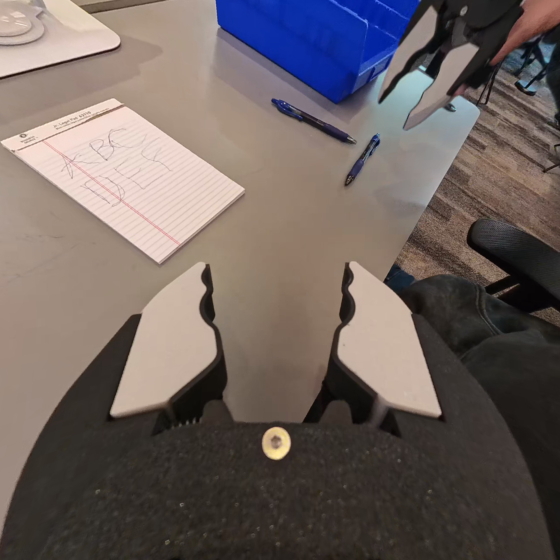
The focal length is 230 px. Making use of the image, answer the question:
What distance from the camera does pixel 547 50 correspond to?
3.00m

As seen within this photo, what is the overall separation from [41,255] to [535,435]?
16.30 inches

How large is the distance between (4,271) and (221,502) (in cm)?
26.2

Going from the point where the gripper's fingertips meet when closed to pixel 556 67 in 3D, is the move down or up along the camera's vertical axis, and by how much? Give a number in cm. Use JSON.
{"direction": "up", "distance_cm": 24.5}

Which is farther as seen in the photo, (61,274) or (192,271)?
(61,274)

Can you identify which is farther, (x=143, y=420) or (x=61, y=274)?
(x=61, y=274)

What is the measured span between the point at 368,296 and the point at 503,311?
437 millimetres

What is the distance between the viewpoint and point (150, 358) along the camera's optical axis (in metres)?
0.07

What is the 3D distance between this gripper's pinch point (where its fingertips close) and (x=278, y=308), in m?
0.09

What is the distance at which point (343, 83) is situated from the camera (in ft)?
1.20

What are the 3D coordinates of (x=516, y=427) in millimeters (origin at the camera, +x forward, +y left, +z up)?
(183, -184, -115)

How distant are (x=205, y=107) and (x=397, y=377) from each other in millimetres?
393

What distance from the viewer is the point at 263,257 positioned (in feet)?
0.80

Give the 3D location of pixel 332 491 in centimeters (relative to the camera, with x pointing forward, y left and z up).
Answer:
(4.3, -1.0, -3.8)

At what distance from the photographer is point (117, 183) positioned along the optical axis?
0.794 feet

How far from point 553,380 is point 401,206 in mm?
230

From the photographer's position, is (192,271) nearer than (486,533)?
No

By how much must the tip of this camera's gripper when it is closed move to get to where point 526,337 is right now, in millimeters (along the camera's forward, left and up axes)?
(128, -286, -77)

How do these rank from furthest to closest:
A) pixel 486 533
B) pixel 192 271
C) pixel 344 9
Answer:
pixel 344 9 → pixel 192 271 → pixel 486 533

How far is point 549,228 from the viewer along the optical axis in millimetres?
1635

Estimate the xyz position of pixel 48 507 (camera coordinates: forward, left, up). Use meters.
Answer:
(0.044, 0.043, -0.042)

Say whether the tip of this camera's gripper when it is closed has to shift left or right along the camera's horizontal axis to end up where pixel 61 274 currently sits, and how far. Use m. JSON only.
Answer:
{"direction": "left", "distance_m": 0.181}

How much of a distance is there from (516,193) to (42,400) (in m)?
2.57

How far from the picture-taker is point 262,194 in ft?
0.92

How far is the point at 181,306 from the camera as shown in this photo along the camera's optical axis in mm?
92

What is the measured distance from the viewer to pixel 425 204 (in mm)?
333

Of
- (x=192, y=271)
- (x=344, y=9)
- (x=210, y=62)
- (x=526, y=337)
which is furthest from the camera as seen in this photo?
(x=210, y=62)
